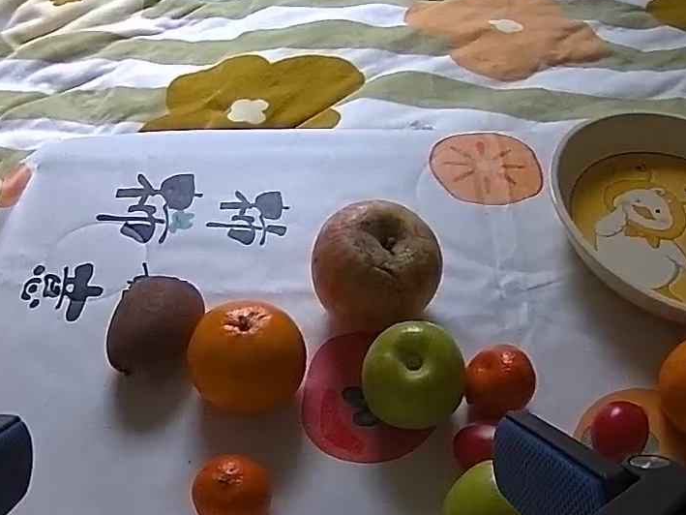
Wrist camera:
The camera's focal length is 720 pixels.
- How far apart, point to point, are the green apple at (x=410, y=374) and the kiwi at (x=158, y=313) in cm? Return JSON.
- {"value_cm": 13.8}
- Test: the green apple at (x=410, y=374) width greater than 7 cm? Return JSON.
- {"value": false}
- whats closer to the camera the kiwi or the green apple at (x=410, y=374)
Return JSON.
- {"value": "green apple"}
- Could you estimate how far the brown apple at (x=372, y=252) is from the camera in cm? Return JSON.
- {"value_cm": 36.8}
